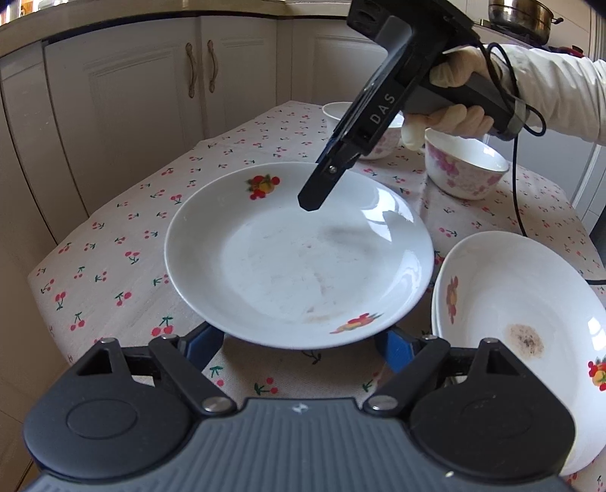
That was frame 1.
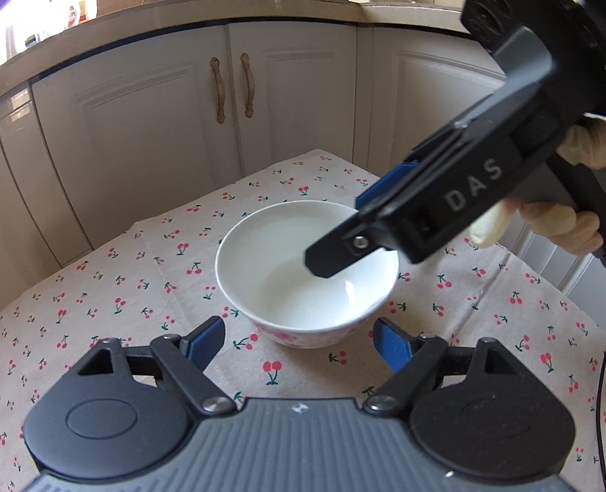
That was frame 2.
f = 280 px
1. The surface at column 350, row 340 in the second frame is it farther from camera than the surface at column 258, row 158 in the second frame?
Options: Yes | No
No
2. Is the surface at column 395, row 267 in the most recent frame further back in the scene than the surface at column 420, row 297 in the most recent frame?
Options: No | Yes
No
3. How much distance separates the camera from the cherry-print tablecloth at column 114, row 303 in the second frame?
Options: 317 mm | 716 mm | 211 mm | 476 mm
211 mm
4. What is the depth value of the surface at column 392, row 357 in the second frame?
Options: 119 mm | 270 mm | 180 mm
119 mm
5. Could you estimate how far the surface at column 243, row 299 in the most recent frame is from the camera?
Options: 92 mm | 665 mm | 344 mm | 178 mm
178 mm
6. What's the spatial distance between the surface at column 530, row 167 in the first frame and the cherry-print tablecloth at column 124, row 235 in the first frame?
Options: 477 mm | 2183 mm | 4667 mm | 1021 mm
1021 mm
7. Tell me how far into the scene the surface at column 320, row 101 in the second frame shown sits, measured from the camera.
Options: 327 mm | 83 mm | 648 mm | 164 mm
648 mm
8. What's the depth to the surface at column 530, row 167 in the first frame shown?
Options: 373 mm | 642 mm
642 mm
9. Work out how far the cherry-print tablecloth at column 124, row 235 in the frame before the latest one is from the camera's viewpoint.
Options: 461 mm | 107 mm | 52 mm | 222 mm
222 mm
